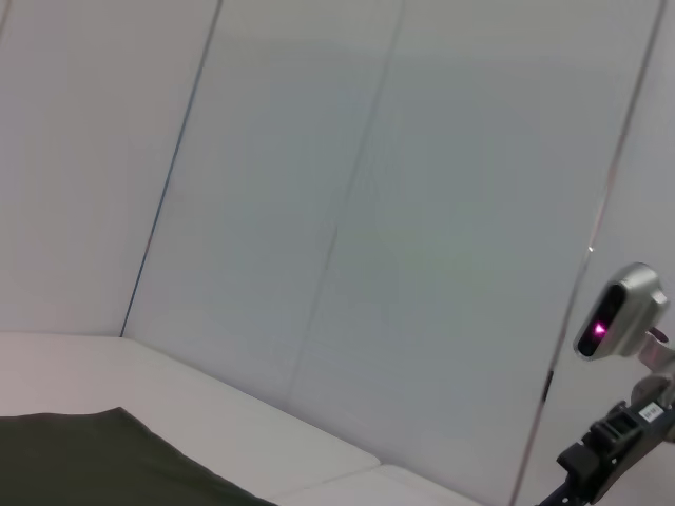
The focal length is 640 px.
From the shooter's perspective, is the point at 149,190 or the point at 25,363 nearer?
the point at 25,363

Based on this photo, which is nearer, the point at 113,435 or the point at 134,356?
the point at 113,435

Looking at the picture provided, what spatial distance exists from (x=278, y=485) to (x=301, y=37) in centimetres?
67.6

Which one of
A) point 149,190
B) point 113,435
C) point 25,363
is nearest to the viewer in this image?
point 113,435

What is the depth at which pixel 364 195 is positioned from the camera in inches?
37.02

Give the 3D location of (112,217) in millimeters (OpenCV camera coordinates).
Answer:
(-351, -62, 1041)

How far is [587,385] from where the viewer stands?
2.533ft

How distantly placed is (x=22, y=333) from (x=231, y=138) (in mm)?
441

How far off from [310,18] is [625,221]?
56.2 cm

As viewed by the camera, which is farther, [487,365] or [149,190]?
[149,190]

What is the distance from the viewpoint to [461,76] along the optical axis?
886mm

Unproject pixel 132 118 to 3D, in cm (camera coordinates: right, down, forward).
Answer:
(-31.3, -21.8, 102.1)

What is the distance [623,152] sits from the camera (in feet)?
2.55

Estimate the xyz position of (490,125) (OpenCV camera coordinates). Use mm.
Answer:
(214, -174, 859)

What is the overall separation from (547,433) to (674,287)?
22.7cm

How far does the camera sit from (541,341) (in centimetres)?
80.2

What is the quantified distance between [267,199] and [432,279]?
0.31 meters

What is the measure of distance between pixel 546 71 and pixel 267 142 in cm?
43.1

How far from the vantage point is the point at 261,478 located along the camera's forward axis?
0.69 metres

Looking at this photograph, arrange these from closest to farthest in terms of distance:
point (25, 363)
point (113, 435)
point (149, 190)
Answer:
1. point (113, 435)
2. point (25, 363)
3. point (149, 190)

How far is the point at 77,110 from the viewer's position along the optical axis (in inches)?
36.99

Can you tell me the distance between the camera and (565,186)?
2.641 ft

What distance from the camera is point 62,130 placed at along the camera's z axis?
0.93 meters
